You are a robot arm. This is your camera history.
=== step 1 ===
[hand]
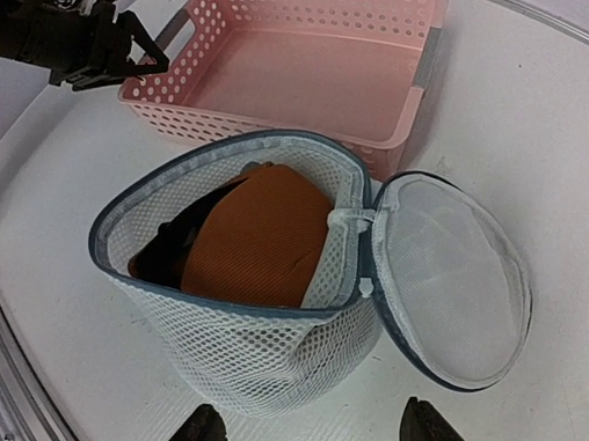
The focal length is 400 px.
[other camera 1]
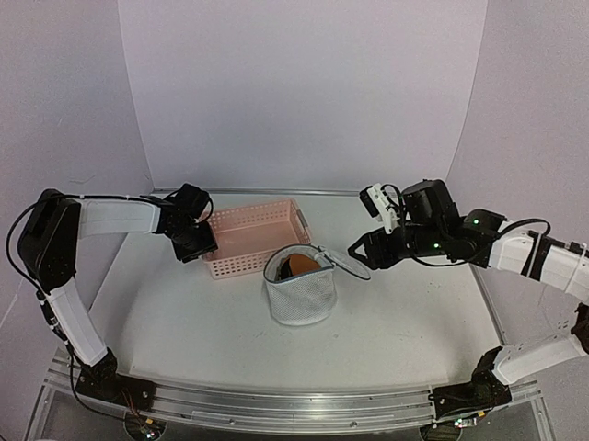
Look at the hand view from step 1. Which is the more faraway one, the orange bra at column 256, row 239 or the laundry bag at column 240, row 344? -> the orange bra
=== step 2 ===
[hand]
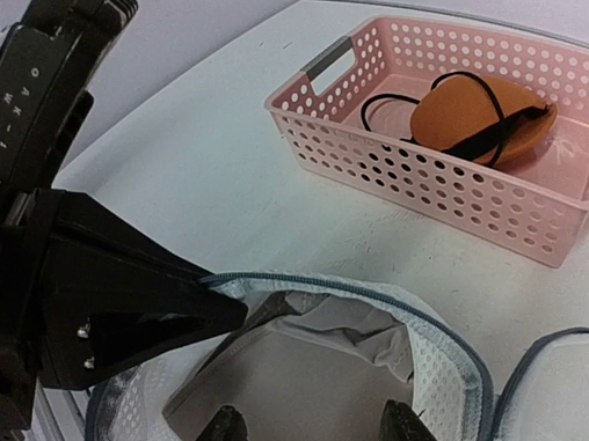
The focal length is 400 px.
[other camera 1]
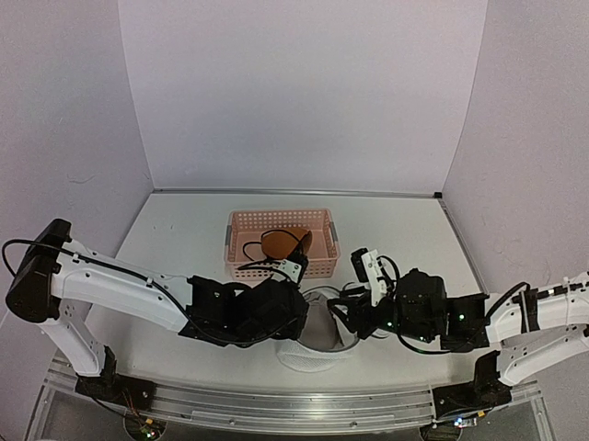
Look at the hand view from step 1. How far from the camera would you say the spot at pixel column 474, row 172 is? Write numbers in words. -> thirty-four centimetres
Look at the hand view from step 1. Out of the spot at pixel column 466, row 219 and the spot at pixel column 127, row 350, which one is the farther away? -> the spot at pixel column 127, row 350
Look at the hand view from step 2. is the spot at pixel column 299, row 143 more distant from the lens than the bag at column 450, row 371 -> yes
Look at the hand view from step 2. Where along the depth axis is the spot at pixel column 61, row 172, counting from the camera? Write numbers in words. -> sixty centimetres
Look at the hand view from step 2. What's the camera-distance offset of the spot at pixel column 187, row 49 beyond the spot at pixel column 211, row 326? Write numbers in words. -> fifty-four centimetres
